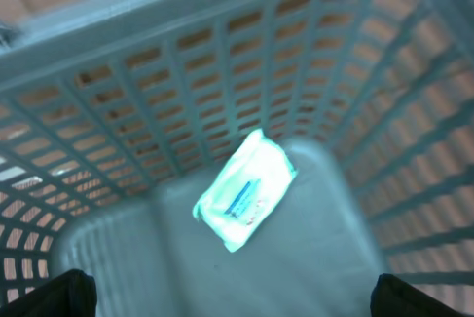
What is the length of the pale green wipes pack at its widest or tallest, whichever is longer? 120 millimetres.
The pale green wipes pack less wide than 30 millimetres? No.
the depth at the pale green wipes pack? 348 millimetres.
